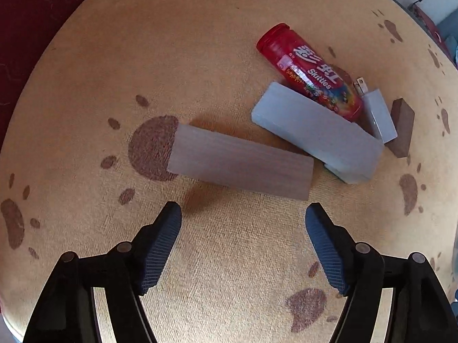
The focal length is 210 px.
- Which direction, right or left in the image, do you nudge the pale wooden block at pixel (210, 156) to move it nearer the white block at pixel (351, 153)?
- right
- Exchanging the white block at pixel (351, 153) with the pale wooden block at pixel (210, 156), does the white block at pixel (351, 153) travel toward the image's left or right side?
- left
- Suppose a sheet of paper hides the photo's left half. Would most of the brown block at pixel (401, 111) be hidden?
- no
